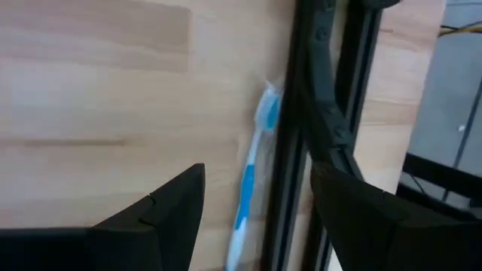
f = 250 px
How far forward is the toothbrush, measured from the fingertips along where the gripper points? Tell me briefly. 9.6 cm in the pointing direction.
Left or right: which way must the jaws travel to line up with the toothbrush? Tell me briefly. Right for the toothbrush.
